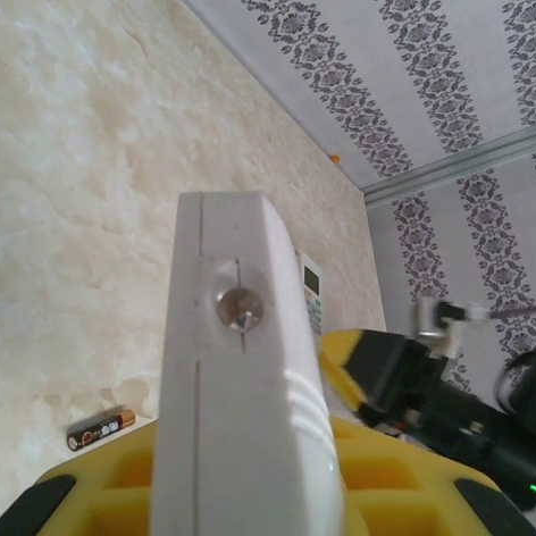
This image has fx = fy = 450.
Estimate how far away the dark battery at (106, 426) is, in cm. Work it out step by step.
Physical size ~ 4.4 cm
Edge pixels: (67, 444), (134, 414)
Apparent size = sqrt((134 - 67)**2 + (444 - 414)**2) = 73 px
Distance = focal length * physical size / apparent size = 450 * 4.4 / 73 = 27.1 cm
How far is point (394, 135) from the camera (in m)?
0.812
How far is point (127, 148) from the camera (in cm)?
35.3
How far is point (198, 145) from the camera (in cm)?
44.0
